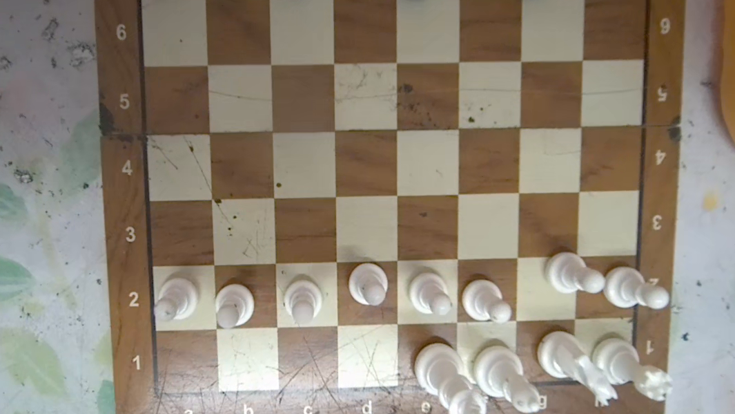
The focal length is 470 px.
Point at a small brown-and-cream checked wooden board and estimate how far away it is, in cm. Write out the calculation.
Location: (332, 125)
Endpoints: (103, 135), (678, 135)
Size in pixels = 678 - 103 = 575 px
True size ≈ 23.7 cm
Distance = focal length × true size / size in pixels = 470 × 23.7 / 575 = 19.4 cm
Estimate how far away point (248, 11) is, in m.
0.187
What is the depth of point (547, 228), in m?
0.196
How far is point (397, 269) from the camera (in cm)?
19.6
